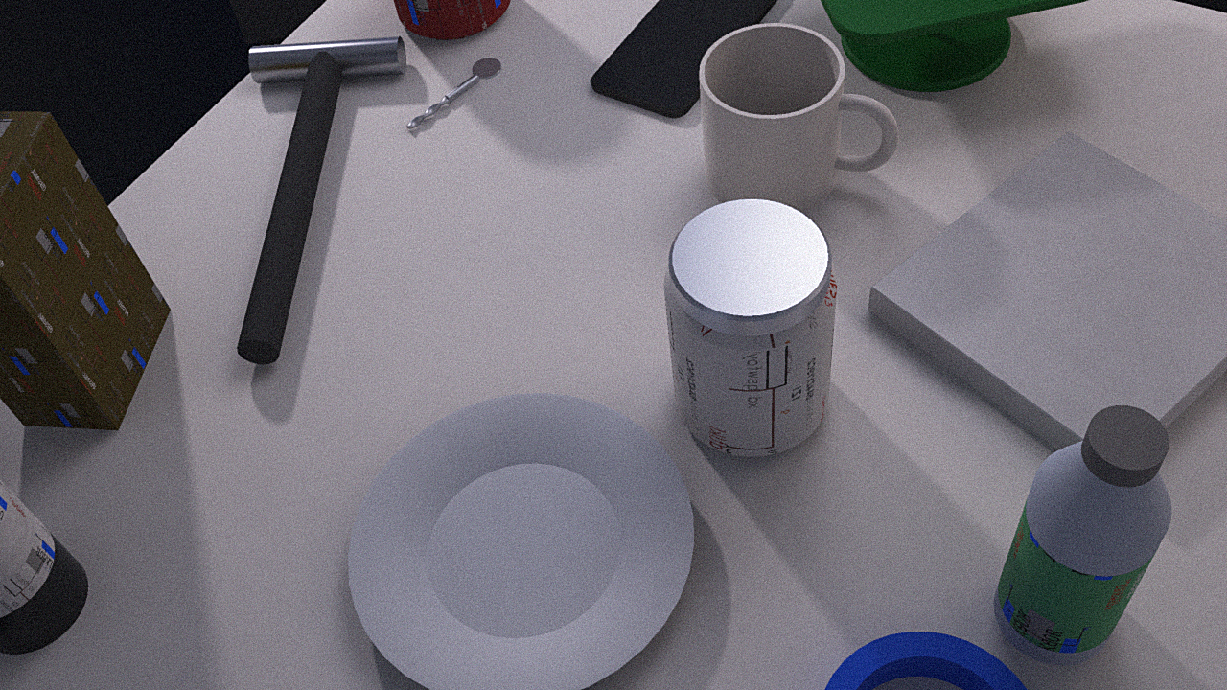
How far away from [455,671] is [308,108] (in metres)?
0.429

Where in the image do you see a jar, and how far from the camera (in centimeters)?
(751,326), 57.8 centimeters

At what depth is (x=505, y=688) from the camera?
58.9 centimetres

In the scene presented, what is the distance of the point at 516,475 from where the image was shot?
0.674 meters

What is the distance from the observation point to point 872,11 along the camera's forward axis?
2.495 ft

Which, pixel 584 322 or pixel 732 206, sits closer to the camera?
pixel 732 206

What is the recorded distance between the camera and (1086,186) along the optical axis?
29.04 inches

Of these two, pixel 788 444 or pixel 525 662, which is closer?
pixel 525 662

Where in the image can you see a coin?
(487,68)

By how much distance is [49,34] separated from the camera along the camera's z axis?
2.508 m

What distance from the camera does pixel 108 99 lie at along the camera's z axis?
2.360 metres

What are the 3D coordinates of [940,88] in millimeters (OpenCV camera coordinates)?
(222, -174, 827)

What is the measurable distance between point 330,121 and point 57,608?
0.377m

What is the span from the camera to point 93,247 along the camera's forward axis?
690mm

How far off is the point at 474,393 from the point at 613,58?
0.293 m

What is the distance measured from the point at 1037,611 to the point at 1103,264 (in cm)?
24.0

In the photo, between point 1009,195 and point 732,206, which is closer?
point 732,206

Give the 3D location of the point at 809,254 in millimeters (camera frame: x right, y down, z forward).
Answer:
(95, -44, 594)

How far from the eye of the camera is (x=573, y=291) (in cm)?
75.5
